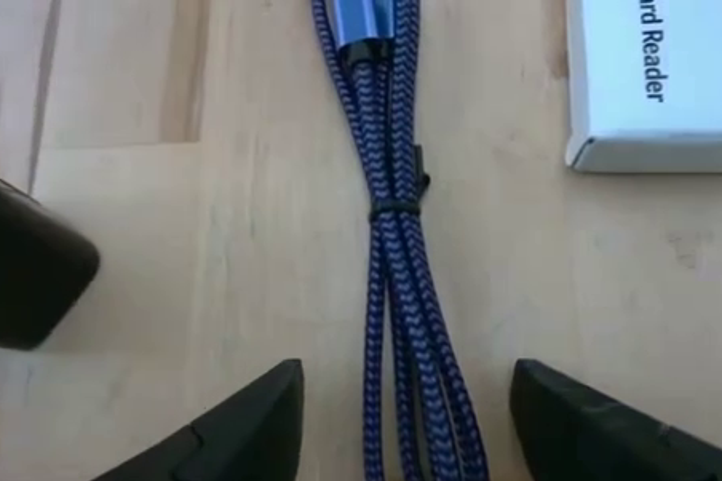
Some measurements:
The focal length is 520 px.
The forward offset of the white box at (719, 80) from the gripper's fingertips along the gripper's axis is 14 millimeters.
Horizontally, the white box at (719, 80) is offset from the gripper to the right.
